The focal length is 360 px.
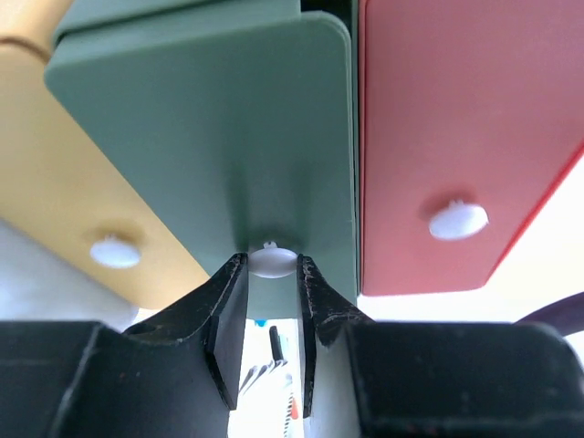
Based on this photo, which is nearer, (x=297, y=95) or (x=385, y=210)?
(x=297, y=95)

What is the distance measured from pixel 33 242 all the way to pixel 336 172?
14.7 centimetres

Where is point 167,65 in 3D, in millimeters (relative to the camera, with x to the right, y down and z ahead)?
(-26, -35, 79)

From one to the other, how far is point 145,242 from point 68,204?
0.035 m

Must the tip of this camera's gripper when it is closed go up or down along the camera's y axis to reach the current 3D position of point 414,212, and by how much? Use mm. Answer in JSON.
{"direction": "up", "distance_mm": 21}

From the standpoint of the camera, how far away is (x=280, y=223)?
0.434 feet

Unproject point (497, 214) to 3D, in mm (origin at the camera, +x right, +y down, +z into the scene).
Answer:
(87, -3, 146)

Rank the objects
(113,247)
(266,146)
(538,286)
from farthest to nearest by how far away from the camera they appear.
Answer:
(538,286)
(113,247)
(266,146)

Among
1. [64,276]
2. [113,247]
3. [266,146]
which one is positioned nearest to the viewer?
[266,146]

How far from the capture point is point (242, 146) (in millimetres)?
100

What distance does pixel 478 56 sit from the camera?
88 mm

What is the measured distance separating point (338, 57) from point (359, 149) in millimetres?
41

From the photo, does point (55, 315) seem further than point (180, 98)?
Yes

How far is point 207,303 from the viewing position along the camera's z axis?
9.8cm

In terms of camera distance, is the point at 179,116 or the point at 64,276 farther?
the point at 64,276

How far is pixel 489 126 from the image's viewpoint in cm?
10.6

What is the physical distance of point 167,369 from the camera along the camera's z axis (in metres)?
0.062

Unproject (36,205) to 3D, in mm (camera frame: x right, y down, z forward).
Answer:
(-97, -7, 139)

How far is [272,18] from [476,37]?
0.163 ft

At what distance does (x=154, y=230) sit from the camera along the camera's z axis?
154 mm

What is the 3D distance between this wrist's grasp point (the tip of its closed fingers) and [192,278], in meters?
0.067

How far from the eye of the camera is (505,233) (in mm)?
158

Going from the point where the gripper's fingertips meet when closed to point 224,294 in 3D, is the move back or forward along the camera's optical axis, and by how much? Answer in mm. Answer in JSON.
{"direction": "back", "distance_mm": 42}

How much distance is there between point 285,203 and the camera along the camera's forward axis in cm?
12.2

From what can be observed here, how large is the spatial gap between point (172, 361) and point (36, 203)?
11.0 cm

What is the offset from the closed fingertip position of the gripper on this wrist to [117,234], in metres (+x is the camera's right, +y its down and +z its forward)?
(-0.068, -0.011, 0.007)

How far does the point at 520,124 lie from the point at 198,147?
95 millimetres
